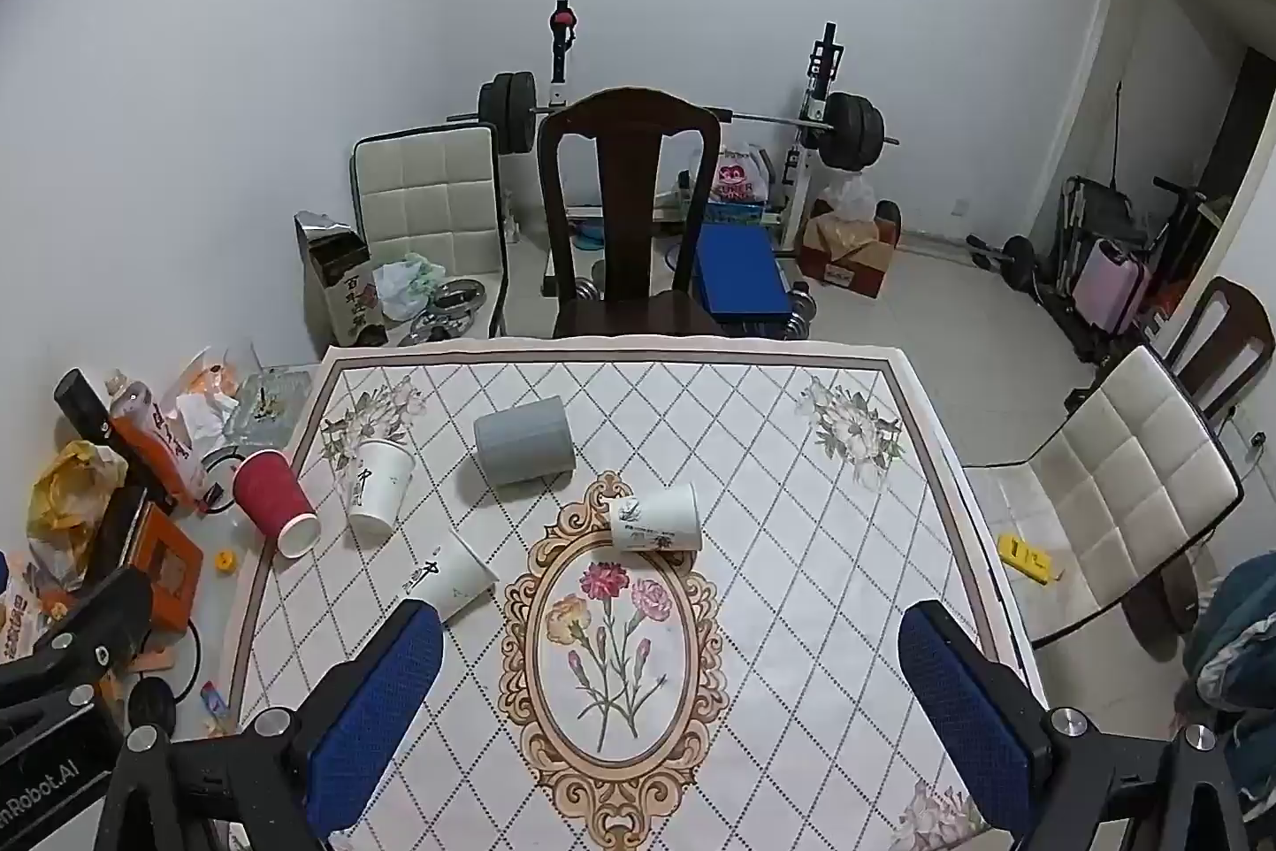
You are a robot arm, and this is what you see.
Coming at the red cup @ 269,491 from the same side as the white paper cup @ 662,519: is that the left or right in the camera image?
right
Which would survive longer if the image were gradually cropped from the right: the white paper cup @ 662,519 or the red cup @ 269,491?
the red cup
